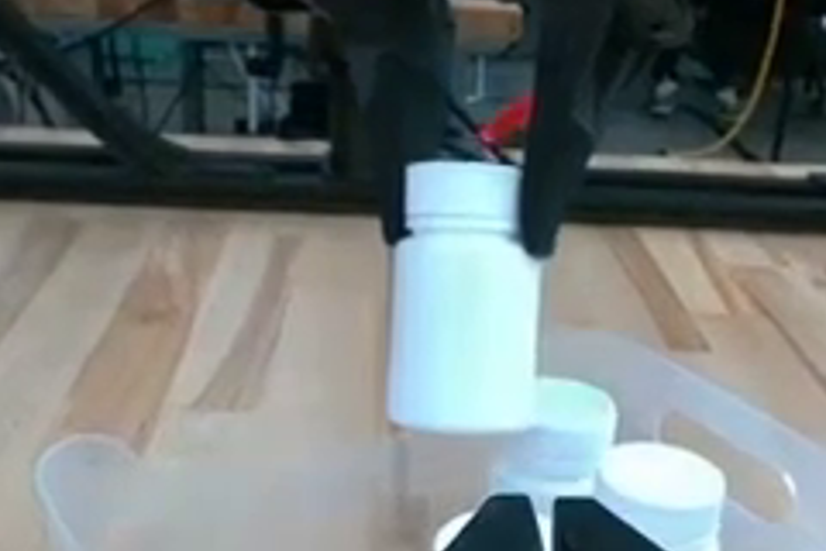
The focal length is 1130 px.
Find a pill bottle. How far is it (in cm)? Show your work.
Location: (662, 490)
Edge pixels: (613, 452), (716, 527)
Size in pixels = √((716 − 613)² + (527 − 452)²) = 127 px
True size ≈ 3.5 cm
Distance = focal length × true size / size in pixels = 1130 × 3.5 / 127 = 31.1 cm
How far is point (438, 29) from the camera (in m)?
0.315
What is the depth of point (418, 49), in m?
0.306
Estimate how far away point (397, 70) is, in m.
0.302
